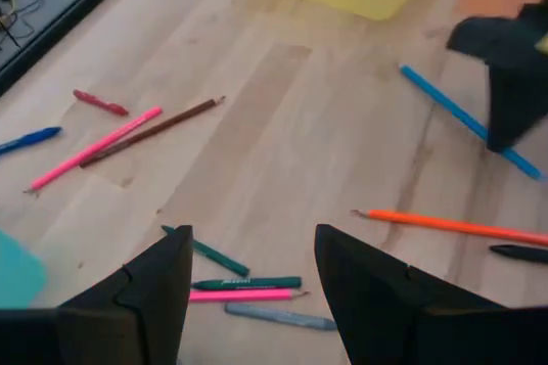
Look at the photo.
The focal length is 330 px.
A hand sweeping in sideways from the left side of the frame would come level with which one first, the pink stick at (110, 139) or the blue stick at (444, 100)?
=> the pink stick
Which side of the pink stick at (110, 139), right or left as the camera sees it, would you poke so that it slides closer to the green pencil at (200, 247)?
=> left
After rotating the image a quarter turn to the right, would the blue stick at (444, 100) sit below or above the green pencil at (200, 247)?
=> below
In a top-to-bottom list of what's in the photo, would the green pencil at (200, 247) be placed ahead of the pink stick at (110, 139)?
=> no
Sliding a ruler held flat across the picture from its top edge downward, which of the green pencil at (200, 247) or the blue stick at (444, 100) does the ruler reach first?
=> the blue stick
